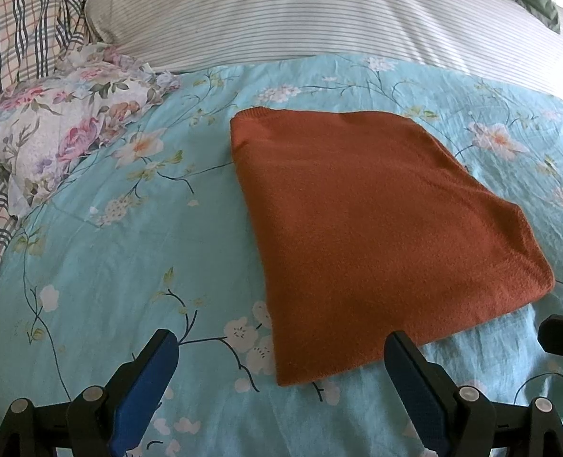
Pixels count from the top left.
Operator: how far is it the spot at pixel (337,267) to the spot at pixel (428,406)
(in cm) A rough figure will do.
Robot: 12 cm.
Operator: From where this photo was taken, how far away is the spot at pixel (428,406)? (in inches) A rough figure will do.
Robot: 3 in.
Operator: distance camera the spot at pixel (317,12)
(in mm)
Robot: 480 mm.
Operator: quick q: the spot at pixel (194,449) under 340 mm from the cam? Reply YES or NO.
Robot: YES.
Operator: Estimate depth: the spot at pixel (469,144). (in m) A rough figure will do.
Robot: 0.37 m.
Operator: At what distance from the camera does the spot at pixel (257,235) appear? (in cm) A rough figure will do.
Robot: 22 cm.
